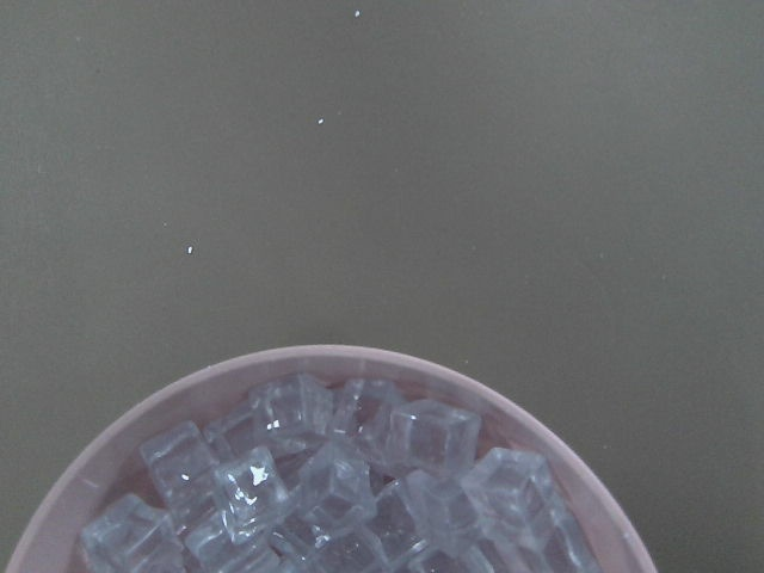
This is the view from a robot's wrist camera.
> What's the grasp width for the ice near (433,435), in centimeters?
2.9cm.
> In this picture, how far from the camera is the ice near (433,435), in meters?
0.185m.
